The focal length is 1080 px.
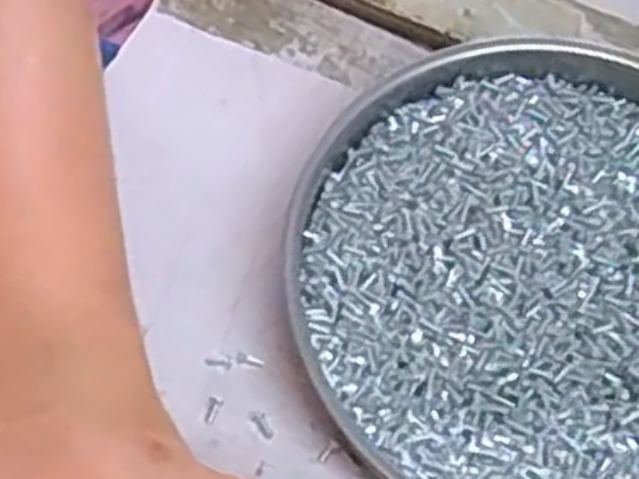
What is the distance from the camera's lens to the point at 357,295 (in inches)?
10.68

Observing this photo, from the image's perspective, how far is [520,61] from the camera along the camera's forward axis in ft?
0.984

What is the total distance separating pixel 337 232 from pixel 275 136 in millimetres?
45

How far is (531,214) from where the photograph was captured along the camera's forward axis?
28.3 centimetres

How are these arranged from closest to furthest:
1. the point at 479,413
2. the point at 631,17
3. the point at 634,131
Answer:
1. the point at 479,413
2. the point at 634,131
3. the point at 631,17

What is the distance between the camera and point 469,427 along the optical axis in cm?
26.2

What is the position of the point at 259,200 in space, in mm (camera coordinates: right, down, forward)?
(-17, -11, 298)

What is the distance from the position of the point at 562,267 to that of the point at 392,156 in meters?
0.053

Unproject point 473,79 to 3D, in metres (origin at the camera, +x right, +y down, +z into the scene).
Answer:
(0.043, -0.044, 0.298)

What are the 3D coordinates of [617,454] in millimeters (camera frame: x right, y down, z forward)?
(70, 51, 255)

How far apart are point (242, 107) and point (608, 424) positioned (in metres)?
0.134

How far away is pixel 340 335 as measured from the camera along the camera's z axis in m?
0.265

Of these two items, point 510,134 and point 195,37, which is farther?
point 195,37

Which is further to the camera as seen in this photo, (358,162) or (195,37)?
(195,37)

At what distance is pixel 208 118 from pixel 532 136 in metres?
0.092

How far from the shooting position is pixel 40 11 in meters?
0.231

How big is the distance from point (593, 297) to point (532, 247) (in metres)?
0.020

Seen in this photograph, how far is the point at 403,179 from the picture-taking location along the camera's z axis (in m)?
0.285

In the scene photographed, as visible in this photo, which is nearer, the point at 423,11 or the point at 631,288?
the point at 631,288

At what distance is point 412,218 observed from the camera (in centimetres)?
28.0

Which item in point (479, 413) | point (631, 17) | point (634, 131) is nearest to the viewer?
point (479, 413)

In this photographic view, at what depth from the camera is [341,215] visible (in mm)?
279
